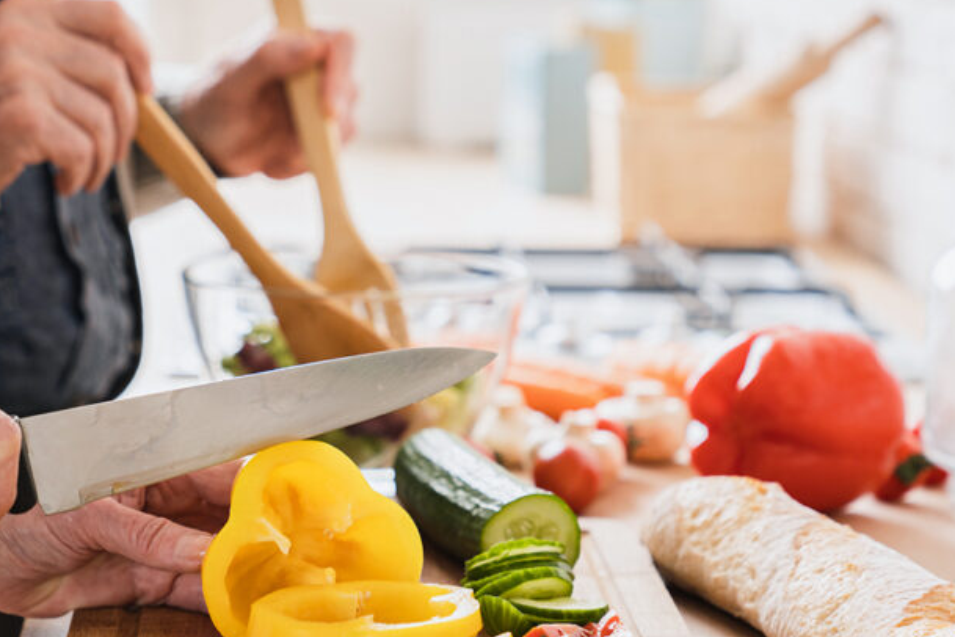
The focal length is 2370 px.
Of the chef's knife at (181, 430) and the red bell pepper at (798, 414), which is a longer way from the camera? the red bell pepper
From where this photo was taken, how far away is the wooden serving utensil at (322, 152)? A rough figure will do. 1327 mm
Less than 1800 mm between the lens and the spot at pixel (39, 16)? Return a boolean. true
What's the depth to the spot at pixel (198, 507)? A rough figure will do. 1075 mm
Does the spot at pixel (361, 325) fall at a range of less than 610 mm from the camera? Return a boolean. false
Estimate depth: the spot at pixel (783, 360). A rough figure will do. 1156 mm
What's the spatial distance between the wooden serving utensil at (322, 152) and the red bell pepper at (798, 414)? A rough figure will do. 328 mm
